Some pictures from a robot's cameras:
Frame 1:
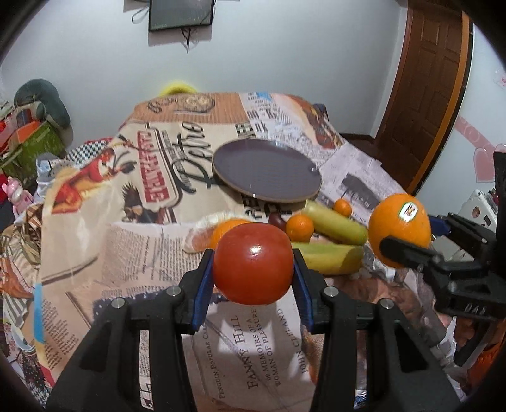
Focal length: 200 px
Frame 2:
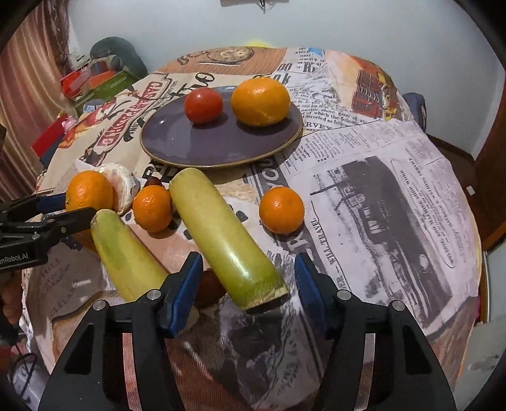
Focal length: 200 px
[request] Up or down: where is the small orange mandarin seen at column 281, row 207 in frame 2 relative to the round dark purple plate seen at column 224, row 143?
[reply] Down
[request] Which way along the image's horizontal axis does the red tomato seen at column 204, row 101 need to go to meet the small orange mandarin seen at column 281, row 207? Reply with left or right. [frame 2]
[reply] Right
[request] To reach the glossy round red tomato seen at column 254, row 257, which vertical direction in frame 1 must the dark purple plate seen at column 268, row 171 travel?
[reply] Down
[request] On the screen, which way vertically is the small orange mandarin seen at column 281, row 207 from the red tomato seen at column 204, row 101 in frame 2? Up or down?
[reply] Down
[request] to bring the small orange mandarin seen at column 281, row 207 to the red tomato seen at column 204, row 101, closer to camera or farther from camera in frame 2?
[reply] Farther
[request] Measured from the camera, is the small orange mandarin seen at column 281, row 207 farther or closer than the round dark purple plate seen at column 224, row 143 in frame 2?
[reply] Closer
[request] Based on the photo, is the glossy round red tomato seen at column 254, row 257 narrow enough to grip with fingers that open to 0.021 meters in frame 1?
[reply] No
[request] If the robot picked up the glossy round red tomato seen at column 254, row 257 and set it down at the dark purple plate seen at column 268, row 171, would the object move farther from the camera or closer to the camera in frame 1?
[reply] Farther
